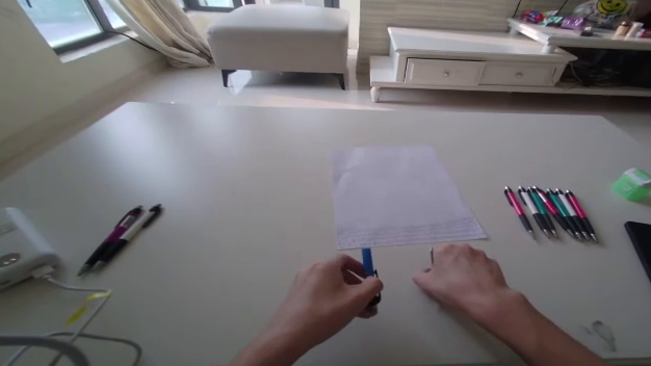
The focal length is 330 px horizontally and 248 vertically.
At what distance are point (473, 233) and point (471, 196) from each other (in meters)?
0.104

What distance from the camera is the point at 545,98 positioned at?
5.535 feet

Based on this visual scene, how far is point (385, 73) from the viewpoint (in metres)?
1.806

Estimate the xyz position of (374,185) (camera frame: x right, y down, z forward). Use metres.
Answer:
(0.089, 0.005, 0.564)

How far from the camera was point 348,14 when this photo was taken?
2014mm

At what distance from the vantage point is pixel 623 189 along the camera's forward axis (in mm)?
481

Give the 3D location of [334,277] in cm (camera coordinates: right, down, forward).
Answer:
(1.2, 11.2, 31.0)

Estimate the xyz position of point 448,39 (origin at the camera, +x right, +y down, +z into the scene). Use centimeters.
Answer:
(69.9, -107.8, 170.4)

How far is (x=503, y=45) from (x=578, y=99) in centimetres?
61.0

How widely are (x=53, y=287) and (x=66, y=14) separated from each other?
6.076 feet

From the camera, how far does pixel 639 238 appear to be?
1.339 ft

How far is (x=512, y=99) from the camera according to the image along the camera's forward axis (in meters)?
1.740

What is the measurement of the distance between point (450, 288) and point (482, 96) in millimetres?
1853

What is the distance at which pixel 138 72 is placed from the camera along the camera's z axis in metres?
1.990

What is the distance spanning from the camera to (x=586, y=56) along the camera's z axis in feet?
5.160

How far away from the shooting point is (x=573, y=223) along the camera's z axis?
1.454 feet
